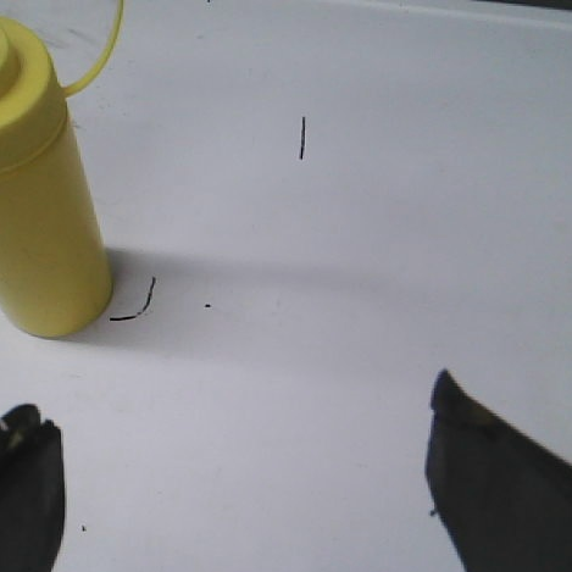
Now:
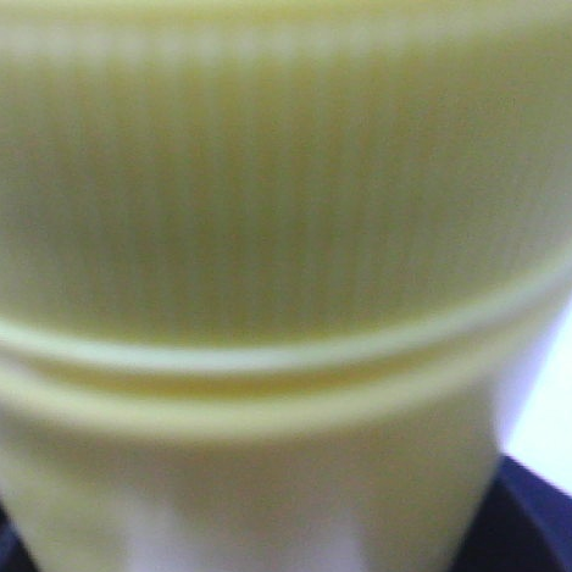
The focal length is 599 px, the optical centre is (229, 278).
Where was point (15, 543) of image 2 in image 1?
on the gripper
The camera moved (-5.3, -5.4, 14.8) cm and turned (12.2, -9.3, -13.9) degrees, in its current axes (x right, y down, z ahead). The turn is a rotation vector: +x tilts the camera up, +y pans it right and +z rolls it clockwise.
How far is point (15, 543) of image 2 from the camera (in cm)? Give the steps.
In image 1: it moves with the camera, so can't triangulate
Depth ≈ 6.8 cm
